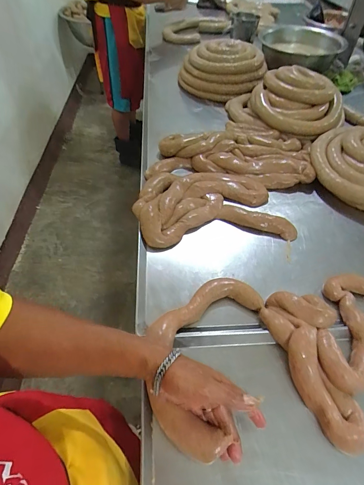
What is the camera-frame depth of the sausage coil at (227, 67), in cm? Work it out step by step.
Edges: (179, 71), (267, 71)
Actual size parallel to the image plane ≈ 30.5 cm
Apparent size = 267 − 179 = 88 px
Focal length ≈ 290 px
Depth = focal length × actual size / apparent size = 290 × 30.5 / 88 = 100.5 cm
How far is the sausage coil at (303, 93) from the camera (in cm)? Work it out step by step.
Edges: (249, 101), (342, 101)
Actual size parallel to the image plane ≈ 28.0 cm
Apparent size = 342 − 249 = 93 px
Depth = focal length × actual size / apparent size = 290 × 28.0 / 93 = 87.3 cm
